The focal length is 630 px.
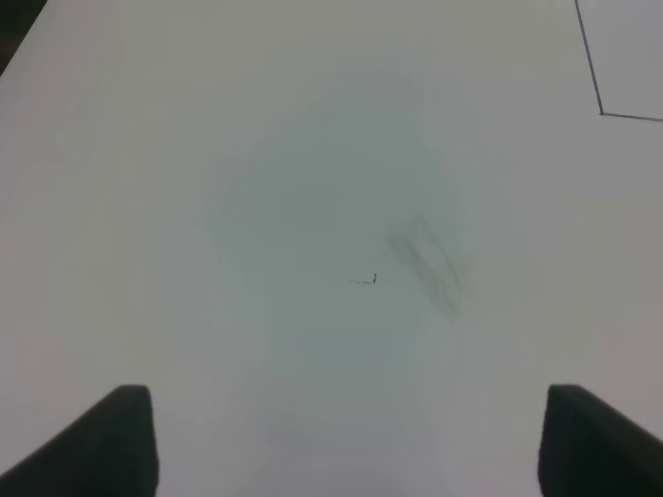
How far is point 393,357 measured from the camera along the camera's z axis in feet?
1.271

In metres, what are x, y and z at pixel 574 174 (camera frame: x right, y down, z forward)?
(0.182, -0.053, 0.474)

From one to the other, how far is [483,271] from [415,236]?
0.051 metres

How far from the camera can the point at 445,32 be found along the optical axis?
55.8cm

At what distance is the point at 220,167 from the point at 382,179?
0.120 metres

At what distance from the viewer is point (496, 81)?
20.72 inches

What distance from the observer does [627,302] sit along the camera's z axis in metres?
0.416

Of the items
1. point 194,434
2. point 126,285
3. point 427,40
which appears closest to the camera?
point 194,434

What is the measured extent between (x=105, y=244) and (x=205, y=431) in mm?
148

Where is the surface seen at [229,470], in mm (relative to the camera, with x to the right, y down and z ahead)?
(-55, 123, 347)

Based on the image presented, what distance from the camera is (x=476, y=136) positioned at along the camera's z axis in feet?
1.613

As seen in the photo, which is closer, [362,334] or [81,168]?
[362,334]

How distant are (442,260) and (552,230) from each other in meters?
0.084

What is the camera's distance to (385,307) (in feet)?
1.333

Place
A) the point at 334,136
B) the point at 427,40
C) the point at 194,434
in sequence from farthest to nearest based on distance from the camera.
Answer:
the point at 427,40
the point at 334,136
the point at 194,434

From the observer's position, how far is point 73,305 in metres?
0.398

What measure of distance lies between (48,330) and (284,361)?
146 mm

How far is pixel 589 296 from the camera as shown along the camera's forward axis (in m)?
0.417

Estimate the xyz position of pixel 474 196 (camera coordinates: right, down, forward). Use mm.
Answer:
(105, -36, 459)

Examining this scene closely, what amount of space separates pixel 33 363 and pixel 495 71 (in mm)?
412

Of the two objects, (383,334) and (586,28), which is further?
(586,28)

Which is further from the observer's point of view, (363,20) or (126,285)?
(363,20)

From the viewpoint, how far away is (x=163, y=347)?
38.5 centimetres
